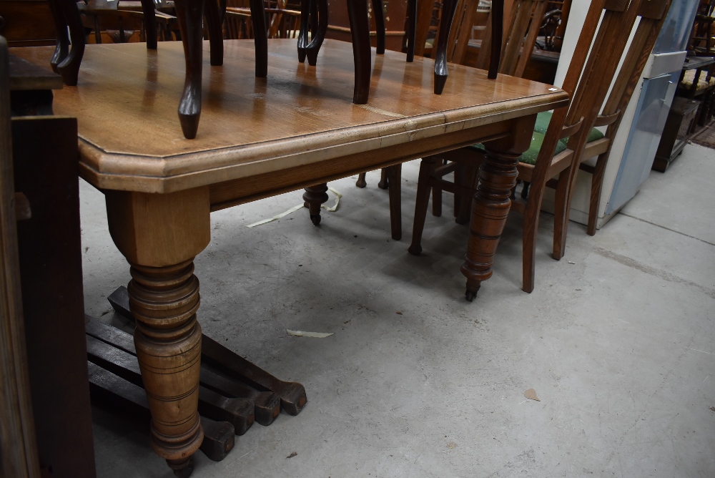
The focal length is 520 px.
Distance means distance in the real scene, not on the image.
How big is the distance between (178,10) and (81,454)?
2.44 ft

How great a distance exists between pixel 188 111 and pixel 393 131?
412 mm

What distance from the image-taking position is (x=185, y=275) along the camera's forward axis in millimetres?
880

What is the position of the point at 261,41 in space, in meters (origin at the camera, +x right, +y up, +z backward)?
(-0.25, 0.50, -1.34)

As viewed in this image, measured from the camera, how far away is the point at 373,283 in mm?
1965

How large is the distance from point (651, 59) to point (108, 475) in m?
2.58

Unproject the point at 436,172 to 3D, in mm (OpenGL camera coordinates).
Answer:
(321, 269, -2125)

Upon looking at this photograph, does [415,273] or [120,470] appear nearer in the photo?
[120,470]

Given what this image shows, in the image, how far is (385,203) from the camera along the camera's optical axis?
2695mm

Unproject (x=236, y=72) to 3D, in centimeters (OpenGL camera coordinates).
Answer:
(-31, 43, -135)

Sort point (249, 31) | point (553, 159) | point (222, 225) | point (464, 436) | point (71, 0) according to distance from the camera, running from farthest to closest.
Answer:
point (249, 31)
point (222, 225)
point (553, 159)
point (464, 436)
point (71, 0)

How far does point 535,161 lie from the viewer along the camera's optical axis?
1.92 meters

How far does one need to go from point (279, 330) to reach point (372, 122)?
863mm

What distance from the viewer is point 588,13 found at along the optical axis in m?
1.67

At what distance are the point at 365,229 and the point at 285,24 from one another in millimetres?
1968

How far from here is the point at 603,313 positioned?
194cm

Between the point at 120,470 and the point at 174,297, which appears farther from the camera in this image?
the point at 120,470

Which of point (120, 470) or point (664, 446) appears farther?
point (664, 446)

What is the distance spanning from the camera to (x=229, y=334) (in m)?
1.60

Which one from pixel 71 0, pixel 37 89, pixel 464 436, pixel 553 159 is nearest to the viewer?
pixel 37 89

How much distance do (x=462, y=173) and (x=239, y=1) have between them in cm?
218

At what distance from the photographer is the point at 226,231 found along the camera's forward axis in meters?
2.24

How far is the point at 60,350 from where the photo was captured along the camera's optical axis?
2.65ft
